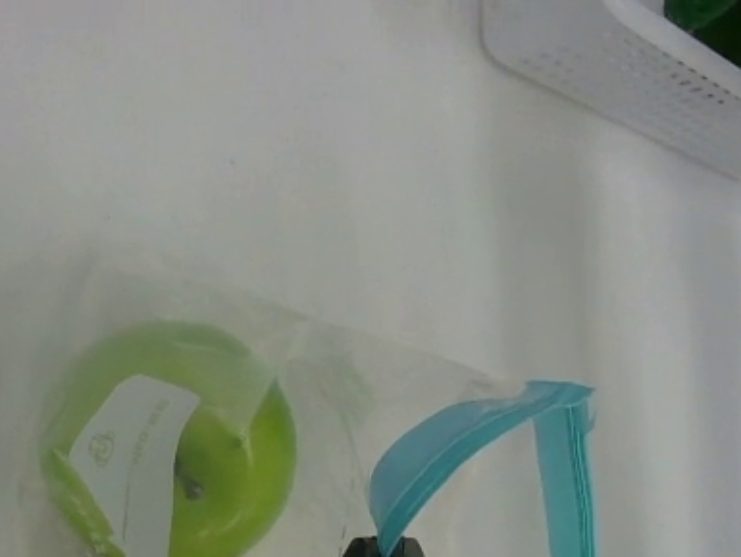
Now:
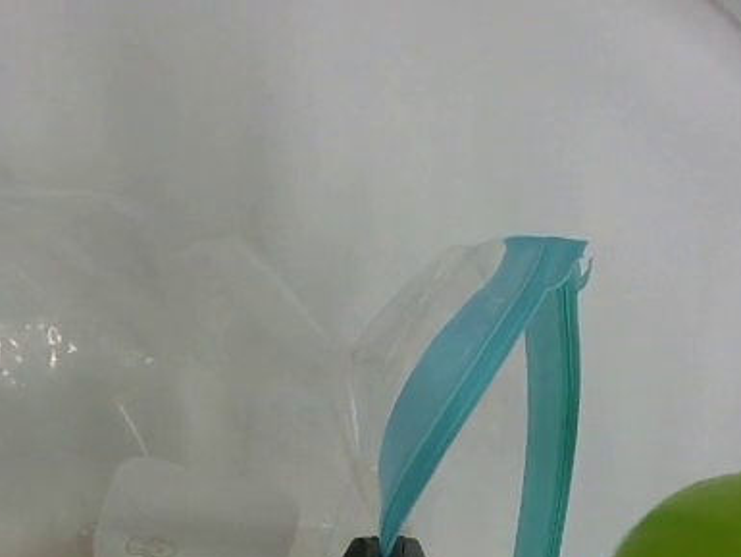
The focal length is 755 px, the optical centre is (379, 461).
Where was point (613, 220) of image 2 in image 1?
[635, 339]
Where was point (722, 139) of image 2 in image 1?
[730, 264]
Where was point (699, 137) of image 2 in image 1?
[706, 265]
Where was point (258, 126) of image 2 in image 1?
[343, 304]
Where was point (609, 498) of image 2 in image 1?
out of view
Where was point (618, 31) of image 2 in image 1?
[617, 198]
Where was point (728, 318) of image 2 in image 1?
out of view
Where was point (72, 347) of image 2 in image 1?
moved
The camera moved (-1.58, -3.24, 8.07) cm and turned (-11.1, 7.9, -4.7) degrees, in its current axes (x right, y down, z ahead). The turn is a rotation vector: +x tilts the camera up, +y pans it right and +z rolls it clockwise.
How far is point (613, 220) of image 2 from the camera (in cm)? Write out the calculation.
In image 1: (635, 339)
Lens distortion: small
Without the rotation = (635, 339) rotated by (11.1, -7.9, 4.7) degrees = (548, 208)
Parallax in x = 548 - 613 = -65 px
Pixels from centre = 548 - 379 = 169 px
Depth = (focal length * move right - pixels from centre * move ahead) / parallax = (755 * (-1.58) - 169 * 8.07) / (-65) = (-1192.9 - 1363.83) / (-65) = -2556.73 / (-65) = 39.3 cm
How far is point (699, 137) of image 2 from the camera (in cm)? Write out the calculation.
In image 1: (706, 265)
Lens distortion: small
Without the rotation = (706, 265) rotated by (11.1, -7.9, 4.7) degrees = (627, 138)
Parallax in x = 627 - 699 = -72 px
Pixels from centre = 627 - 379 = 248 px
Depth = (focal length * move right - pixels from centre * move ahead) / parallax = (755 * (-1.58) - 248 * 8.07) / (-72) = (-1192.9 - 2001.36) / (-72) = -3194.26 / (-72) = 44.4 cm
